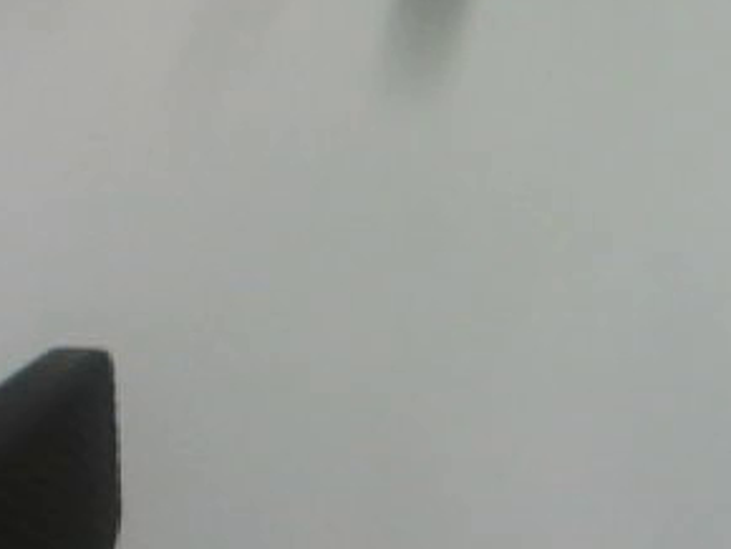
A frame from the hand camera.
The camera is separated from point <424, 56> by 510 millimetres.
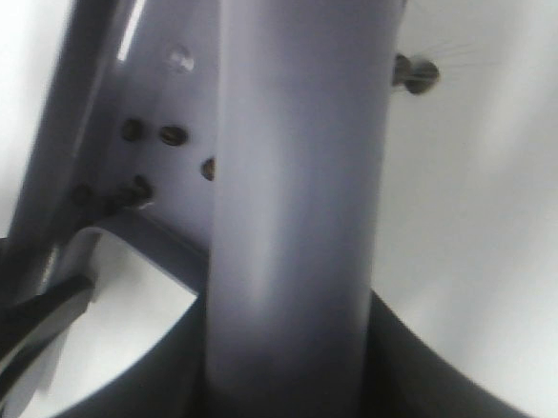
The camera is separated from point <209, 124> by 187 millimetres.
